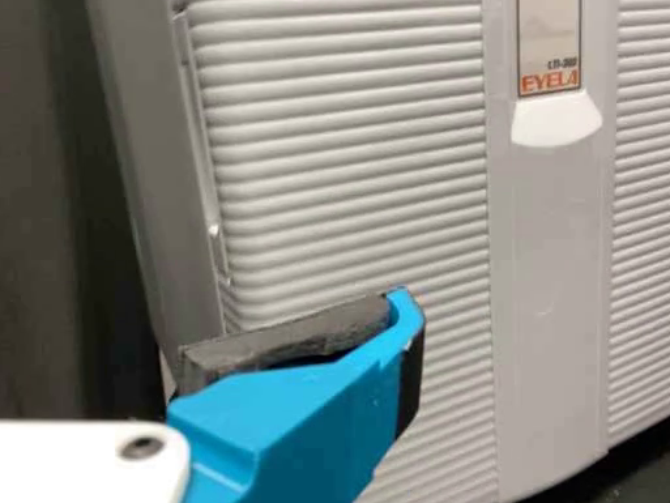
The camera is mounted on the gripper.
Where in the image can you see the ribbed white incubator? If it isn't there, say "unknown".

350,136

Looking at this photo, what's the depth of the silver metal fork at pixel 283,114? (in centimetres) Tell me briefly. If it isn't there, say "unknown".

unknown

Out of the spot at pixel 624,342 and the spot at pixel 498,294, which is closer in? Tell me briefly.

The spot at pixel 498,294.

